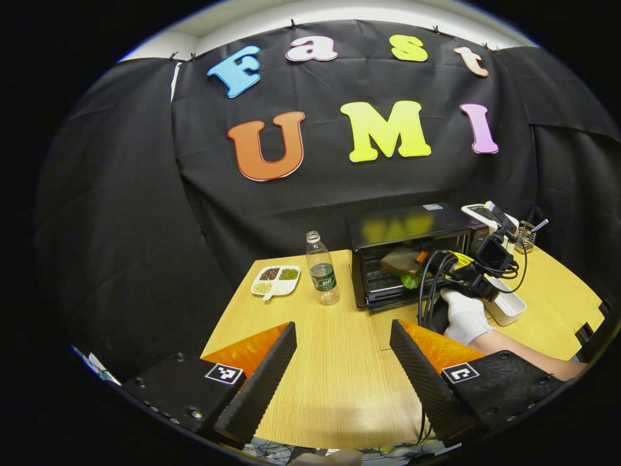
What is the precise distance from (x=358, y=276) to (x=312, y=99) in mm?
729

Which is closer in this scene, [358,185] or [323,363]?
[323,363]

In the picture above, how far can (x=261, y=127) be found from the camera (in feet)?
2.248

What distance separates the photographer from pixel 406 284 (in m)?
0.419

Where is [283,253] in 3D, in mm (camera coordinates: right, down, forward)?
(-116, 98, 873)

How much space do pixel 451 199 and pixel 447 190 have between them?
4.8 centimetres

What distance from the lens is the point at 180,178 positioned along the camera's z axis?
0.720 metres

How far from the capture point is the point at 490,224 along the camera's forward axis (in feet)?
1.272

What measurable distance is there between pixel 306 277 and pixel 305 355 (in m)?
0.298

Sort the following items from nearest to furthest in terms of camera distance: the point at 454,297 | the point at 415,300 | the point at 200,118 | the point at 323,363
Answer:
the point at 454,297 < the point at 323,363 < the point at 415,300 < the point at 200,118

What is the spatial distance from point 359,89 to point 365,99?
0.187 ft

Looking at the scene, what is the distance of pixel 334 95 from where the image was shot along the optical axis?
0.627 meters

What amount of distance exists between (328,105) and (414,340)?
83.1 centimetres

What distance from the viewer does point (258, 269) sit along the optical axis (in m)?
0.728

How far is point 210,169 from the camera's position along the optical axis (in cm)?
73.5

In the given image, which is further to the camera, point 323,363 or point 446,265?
point 323,363

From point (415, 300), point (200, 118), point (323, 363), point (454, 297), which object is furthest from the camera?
point (200, 118)

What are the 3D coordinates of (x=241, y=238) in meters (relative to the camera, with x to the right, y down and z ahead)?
(-0.303, 0.026, 0.869)

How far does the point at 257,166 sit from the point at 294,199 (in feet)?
0.683

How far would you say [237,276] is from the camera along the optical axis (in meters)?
0.919

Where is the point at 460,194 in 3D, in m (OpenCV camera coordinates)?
(0.637, -0.198, 0.703)

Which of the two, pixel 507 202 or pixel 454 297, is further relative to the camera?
pixel 507 202

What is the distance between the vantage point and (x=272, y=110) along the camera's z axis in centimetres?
66.0
